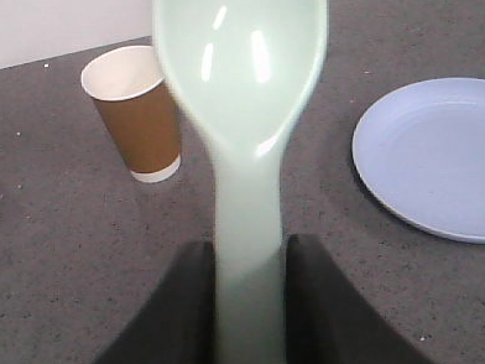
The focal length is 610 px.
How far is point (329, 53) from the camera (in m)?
0.796
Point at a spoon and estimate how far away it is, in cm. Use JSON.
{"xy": [239, 4], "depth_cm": 15.2}
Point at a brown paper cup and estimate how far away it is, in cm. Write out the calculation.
Position in the image: (124, 81)
Edge pixels: (111, 50), (161, 180)
Span in the image = sqrt((161 - 111)**2 + (180 - 50)**2) = 139 px
Real span ~ 14.7 cm
Depth = focal length * real span / span in the image = 610 * 14.7 / 139 = 64.5 cm
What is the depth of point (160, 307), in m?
0.090
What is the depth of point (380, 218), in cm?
58.4
